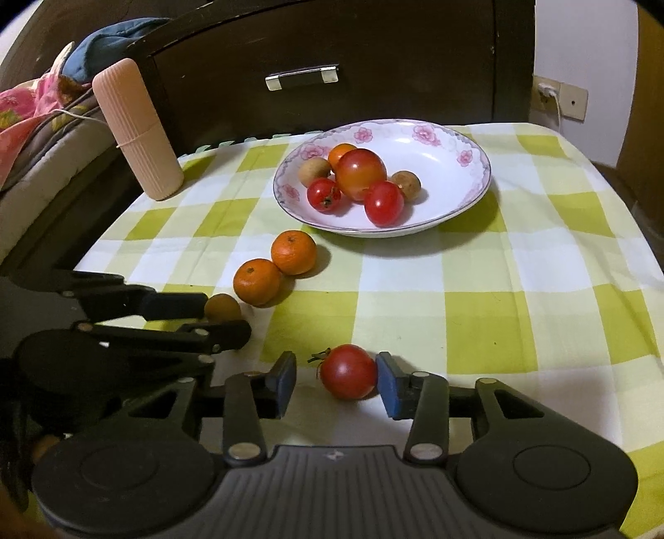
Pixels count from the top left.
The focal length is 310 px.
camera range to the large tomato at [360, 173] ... 0.227 metres
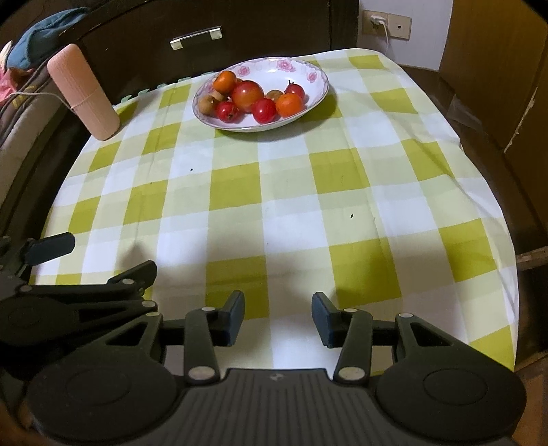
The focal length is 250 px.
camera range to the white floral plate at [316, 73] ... 0.301 metres
